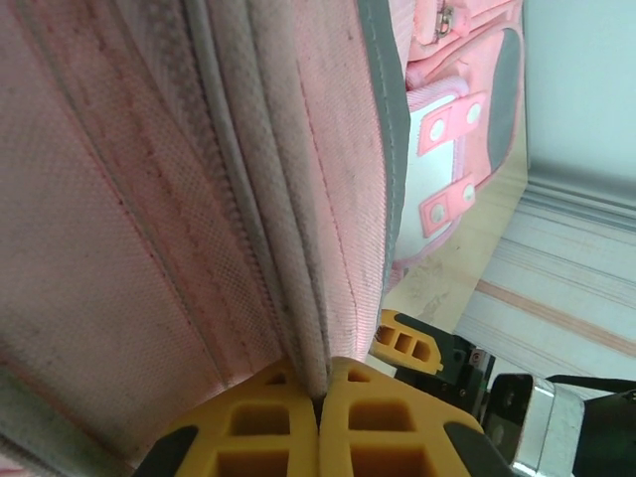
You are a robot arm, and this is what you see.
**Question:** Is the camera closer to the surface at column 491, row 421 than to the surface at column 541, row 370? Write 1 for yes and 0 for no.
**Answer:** 1

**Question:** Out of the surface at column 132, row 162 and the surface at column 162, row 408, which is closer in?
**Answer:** the surface at column 132, row 162

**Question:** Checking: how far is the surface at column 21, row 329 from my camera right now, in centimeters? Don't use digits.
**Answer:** six centimetres

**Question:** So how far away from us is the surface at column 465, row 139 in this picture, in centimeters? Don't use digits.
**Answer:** twenty-six centimetres

